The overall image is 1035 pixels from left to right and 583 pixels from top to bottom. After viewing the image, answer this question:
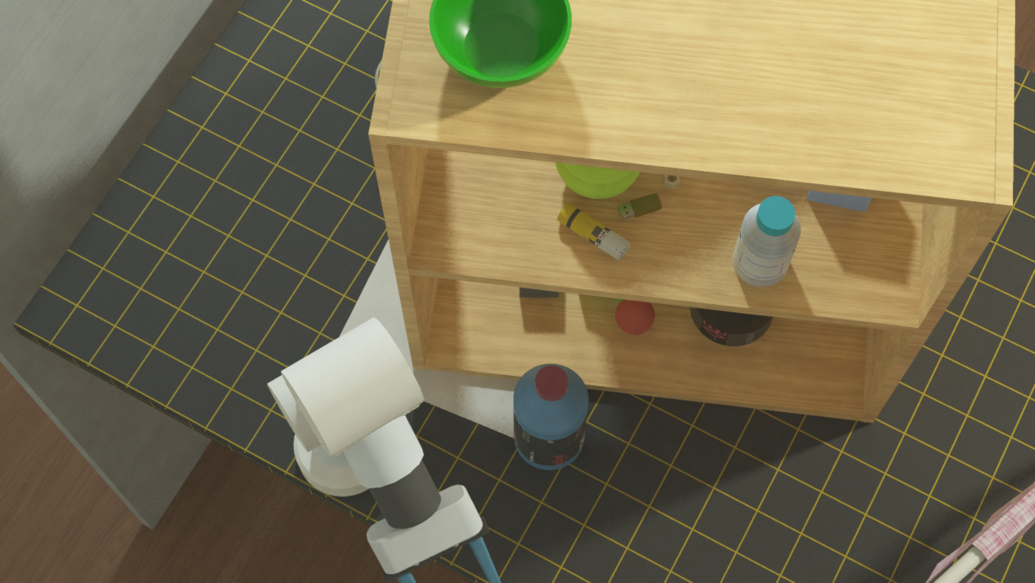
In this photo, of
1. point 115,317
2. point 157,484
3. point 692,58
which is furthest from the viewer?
point 157,484

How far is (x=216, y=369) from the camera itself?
64.58 inches

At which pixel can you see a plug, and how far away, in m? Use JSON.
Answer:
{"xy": [640, 206], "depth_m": 1.413}

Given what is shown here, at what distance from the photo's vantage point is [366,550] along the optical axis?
8.217 feet

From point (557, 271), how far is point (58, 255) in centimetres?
68.2

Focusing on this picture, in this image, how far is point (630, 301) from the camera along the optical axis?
1.611 metres

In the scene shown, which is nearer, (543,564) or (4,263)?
(543,564)

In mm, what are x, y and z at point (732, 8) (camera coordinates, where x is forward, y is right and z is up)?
(1215, 161, 212)

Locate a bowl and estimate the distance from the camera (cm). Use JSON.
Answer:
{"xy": [500, 38], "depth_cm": 120.1}

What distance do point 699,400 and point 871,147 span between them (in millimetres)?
503

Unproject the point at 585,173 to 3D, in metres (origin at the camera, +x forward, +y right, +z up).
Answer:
(1.372, 0.057, 0.100)

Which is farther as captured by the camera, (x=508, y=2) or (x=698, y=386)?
(x=698, y=386)

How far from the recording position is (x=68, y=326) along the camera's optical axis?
165.9cm

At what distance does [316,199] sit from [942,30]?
0.738 metres

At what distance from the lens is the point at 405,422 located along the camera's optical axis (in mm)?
1230

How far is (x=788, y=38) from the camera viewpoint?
47.42 inches

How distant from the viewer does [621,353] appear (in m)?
1.630

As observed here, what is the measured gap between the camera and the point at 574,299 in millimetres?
1653

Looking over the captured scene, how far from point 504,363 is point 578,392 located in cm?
15.3
